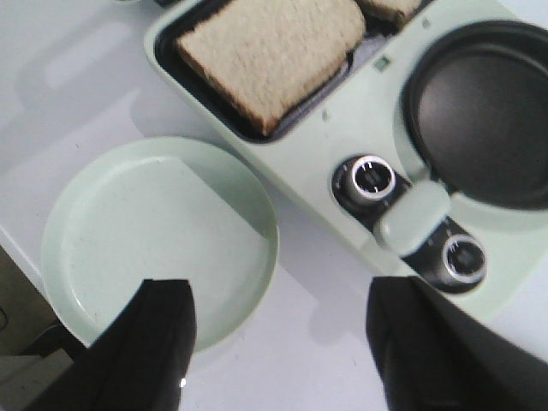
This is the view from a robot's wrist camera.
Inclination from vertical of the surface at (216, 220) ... 88°
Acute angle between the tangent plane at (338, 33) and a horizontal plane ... 3°
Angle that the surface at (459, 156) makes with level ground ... 16°
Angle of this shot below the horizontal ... 75°
